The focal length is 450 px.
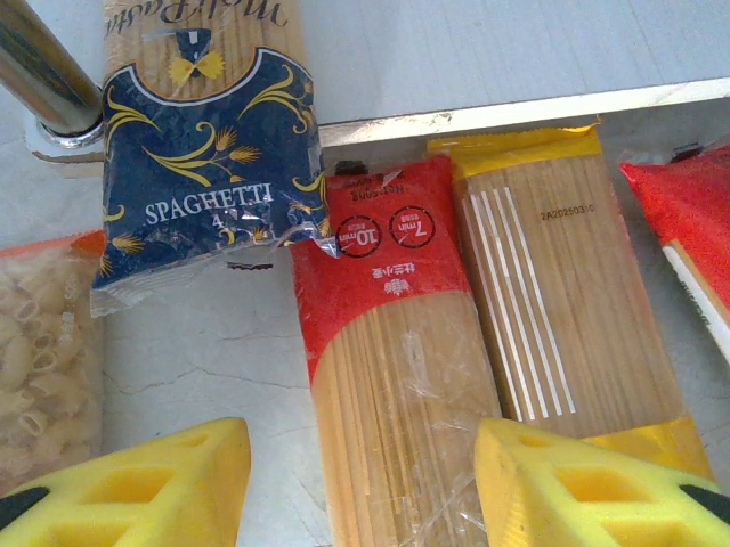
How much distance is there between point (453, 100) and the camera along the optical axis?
18.7cm

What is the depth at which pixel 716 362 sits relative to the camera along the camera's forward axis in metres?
0.22

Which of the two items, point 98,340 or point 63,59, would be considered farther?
point 98,340

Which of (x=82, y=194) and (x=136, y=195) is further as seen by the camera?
(x=82, y=194)

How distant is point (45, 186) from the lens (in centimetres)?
23.7

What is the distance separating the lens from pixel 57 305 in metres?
0.19

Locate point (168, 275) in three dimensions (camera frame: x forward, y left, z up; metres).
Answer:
(0.146, 0.062, 0.000)

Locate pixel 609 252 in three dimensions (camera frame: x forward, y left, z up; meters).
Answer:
(0.211, -0.119, 0.011)

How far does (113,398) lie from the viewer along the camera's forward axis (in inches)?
8.15

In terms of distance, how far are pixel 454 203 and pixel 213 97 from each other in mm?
129

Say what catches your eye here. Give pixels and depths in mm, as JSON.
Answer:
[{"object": "tan-brown spaghetti pack", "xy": [200, 148], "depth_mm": 143}, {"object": "metal leg", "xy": [46, 80], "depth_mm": 148}]

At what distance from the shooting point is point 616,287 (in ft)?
0.68

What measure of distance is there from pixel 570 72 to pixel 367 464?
7.41 inches

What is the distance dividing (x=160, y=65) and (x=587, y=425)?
0.21m

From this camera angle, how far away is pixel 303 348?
0.22m

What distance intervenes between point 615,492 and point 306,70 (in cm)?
16.0

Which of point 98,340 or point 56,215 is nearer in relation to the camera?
point 98,340

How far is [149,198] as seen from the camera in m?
0.14
